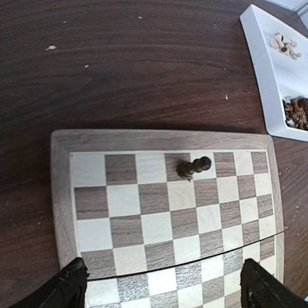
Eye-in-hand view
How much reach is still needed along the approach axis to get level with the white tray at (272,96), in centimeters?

25.9 cm

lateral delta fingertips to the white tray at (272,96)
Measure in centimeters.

17.2 cm to the right

